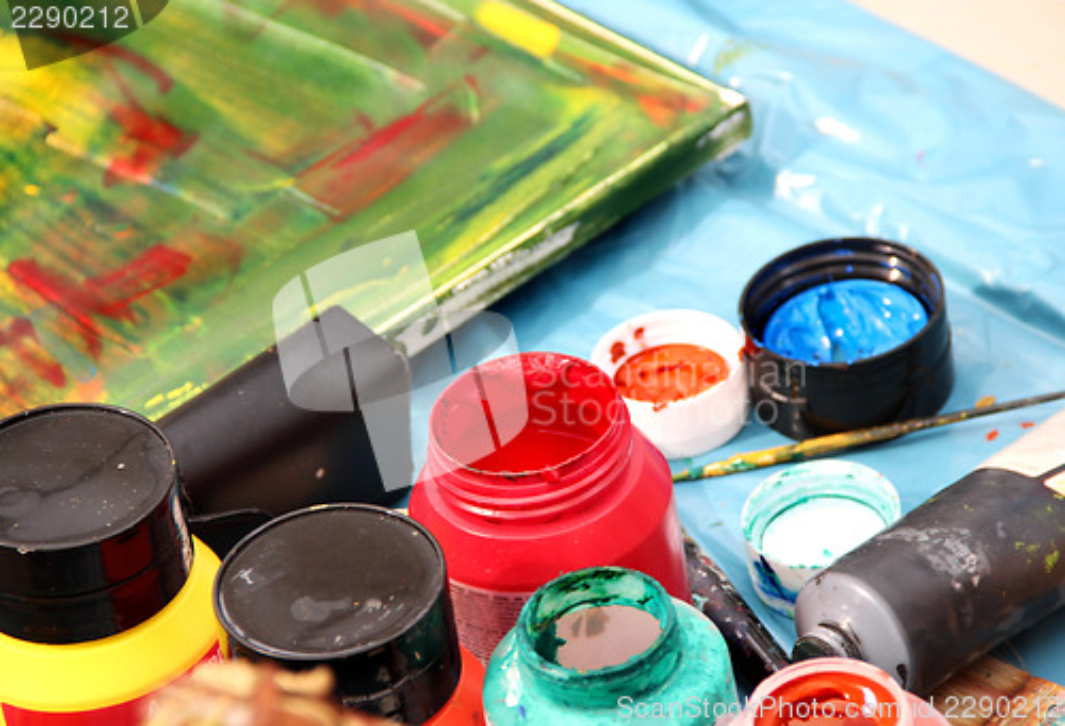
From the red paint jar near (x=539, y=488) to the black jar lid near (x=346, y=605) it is 0.087 meters.
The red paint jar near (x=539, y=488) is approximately 0.064 meters in width.
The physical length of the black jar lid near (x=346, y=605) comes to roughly 0.053 meters.
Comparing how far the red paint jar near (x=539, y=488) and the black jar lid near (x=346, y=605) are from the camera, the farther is the red paint jar.
